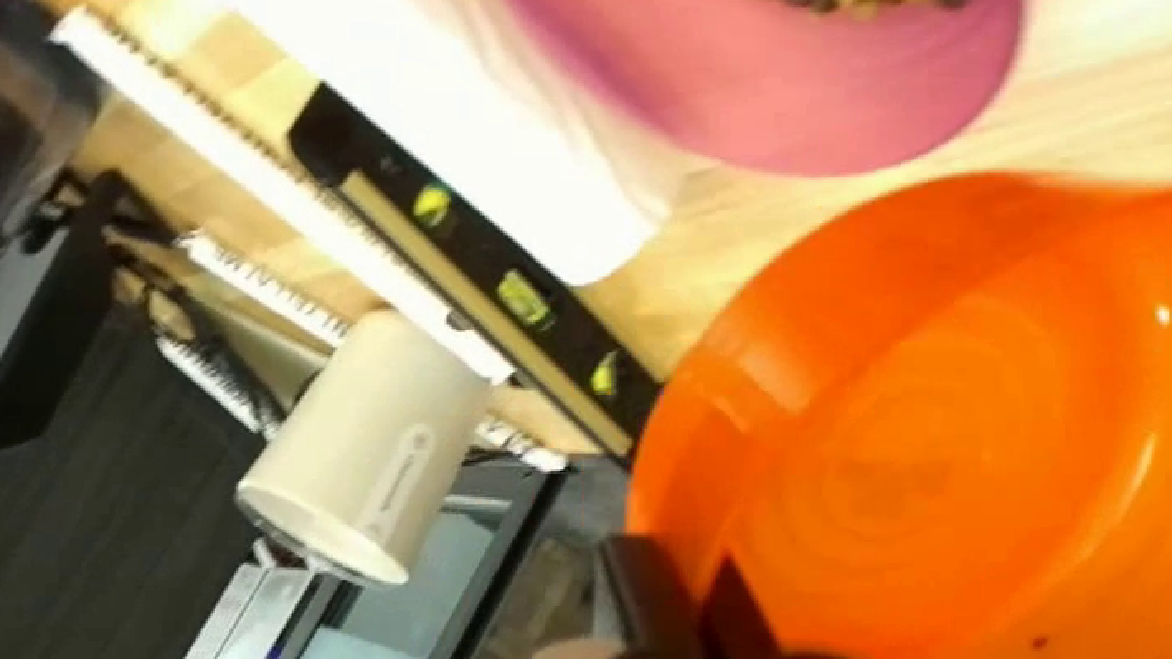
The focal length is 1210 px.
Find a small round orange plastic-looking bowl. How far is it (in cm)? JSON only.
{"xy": [1065, 440], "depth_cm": 20.3}
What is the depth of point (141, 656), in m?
1.151
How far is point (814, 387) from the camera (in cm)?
14.9
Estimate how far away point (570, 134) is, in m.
0.355
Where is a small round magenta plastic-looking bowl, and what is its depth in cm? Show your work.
Location: (786, 88)
Endpoints: (532, 33), (1020, 33)
Apparent span = 1020 − 532 = 488 px
Physical span ≈ 11.0 cm
Depth = focal length × physical span / apparent span = 1210 × 11.0 / 488 = 27.3 cm
